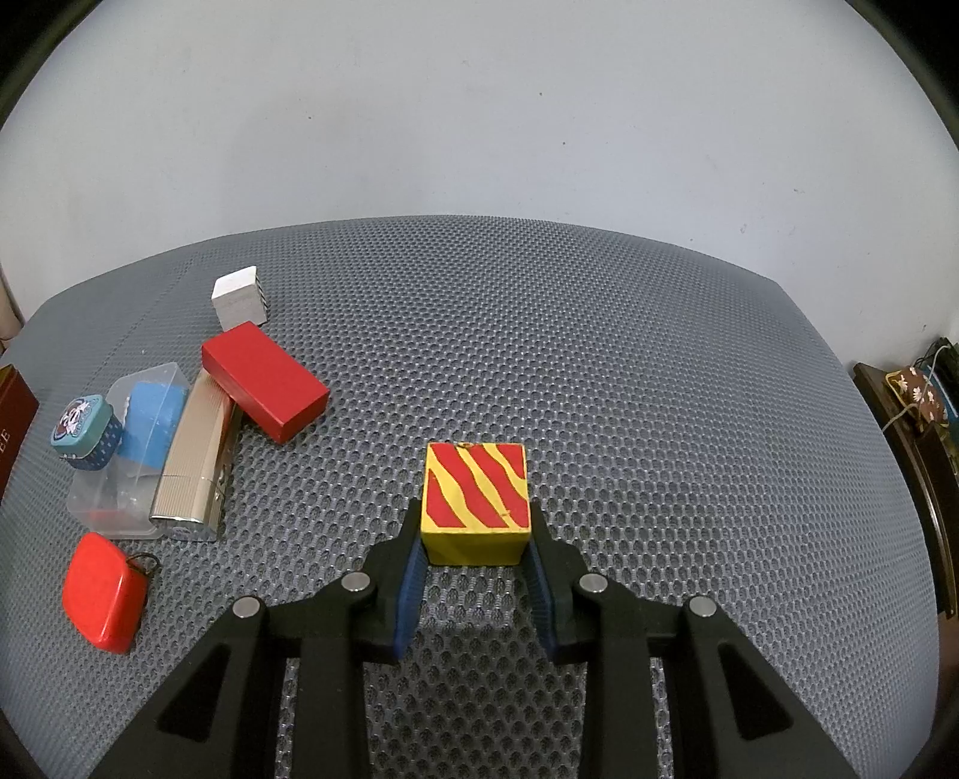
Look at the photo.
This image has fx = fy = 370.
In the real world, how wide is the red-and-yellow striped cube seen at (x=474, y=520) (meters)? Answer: around 0.032 meters
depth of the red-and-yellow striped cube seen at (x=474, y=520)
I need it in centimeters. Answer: around 10.4 centimeters
